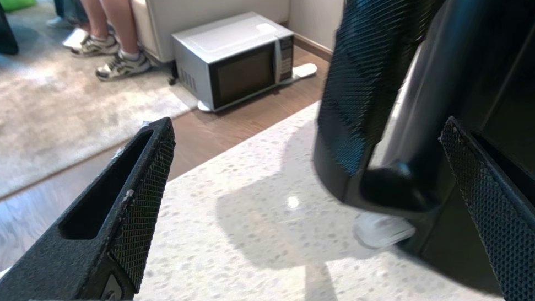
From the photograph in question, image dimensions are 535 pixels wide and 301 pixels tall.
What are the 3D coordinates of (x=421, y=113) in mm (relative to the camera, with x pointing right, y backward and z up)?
(71, -158, 17)

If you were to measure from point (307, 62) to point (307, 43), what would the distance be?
0.164 m

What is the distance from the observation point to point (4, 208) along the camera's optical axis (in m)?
1.251

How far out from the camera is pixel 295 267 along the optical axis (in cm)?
19.6

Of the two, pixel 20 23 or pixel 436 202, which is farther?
pixel 20 23

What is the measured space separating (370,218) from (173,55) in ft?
5.472

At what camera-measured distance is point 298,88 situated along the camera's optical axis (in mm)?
1745

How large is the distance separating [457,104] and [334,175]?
0.059m

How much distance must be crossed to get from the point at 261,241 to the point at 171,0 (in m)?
1.604

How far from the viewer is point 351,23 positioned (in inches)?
4.37

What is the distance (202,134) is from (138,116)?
1.110 ft

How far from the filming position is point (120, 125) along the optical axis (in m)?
1.566

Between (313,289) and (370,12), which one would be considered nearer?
(370,12)

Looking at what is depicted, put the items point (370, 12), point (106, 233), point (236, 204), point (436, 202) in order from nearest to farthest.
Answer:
point (106, 233) < point (370, 12) < point (436, 202) < point (236, 204)

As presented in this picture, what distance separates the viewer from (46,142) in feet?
4.920

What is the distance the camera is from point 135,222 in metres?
0.081

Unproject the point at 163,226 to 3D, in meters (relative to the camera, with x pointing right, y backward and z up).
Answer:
(-0.062, -0.217, -0.046)

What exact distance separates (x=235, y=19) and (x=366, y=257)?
1.731 m

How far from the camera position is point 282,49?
162.4 cm

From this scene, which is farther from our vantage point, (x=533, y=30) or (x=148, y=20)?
(x=148, y=20)

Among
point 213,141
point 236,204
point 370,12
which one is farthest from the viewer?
point 213,141

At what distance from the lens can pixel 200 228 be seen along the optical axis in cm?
21.5

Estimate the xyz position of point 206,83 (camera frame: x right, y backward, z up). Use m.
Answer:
(-0.253, -1.511, 0.287)
